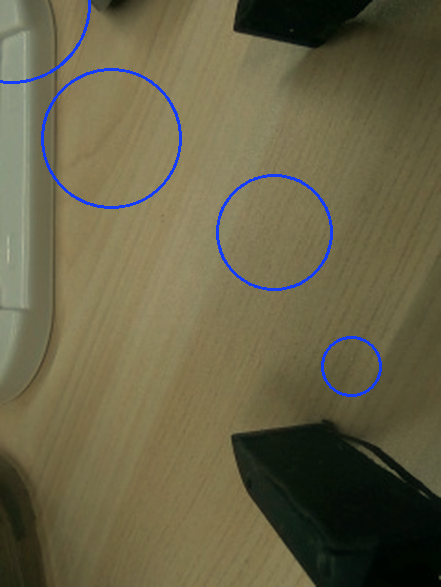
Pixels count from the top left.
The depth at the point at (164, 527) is 12 centimeters.
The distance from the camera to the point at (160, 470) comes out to 12 centimeters.
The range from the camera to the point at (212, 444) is 11 centimeters.
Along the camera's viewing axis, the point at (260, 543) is 11 centimeters out.
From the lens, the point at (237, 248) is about 11 centimeters away.
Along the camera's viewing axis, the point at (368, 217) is 9 centimeters out.
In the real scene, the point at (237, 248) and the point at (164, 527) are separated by 9 centimeters, point to point.
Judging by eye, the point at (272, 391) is 10 centimeters from the camera.
